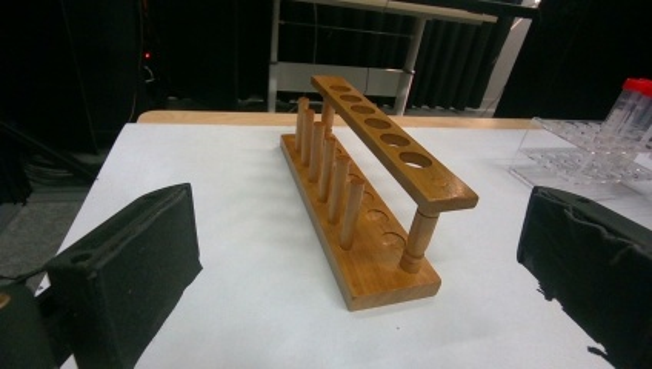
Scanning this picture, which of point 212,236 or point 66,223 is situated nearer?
point 212,236

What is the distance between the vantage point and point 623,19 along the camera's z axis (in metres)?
1.102

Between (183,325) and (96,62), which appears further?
(96,62)

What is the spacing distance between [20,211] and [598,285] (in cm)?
151.3

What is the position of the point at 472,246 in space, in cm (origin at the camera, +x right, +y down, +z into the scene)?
(12.8, 5.4, 29.1)

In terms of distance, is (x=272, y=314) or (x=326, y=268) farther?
(x=326, y=268)

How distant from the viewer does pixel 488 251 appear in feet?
0.945

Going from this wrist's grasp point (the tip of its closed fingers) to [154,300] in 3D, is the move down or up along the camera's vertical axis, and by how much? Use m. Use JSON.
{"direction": "down", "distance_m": 0.017}

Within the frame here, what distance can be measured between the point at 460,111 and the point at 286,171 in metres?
2.565

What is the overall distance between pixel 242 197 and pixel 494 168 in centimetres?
32.1

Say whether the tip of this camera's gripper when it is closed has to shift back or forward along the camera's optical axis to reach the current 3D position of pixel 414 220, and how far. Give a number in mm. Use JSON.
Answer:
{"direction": "forward", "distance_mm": 100}

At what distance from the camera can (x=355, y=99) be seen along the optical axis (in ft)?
1.069

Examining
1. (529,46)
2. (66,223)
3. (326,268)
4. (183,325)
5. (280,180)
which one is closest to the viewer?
(183,325)

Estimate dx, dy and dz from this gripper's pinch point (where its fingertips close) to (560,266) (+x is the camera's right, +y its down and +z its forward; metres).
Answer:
(0.044, 0.011, -0.037)

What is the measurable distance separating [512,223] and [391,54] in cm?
210.4

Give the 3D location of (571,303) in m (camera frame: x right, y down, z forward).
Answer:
(0.055, 0.026, 0.074)

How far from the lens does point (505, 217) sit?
33.7 centimetres

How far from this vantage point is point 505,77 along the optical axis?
2660 millimetres

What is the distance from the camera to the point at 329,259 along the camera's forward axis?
246mm

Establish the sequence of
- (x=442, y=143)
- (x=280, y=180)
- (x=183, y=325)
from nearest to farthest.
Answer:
1. (x=183, y=325)
2. (x=280, y=180)
3. (x=442, y=143)

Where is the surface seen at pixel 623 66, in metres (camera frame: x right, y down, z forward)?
(1.008, -0.402, 1.125)

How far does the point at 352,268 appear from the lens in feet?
0.754

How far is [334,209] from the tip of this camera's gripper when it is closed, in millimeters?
147

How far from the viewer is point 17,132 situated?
107.9cm

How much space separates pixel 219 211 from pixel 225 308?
9.9 centimetres

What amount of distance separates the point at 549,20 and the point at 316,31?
3.678 ft

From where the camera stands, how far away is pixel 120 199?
0.928ft
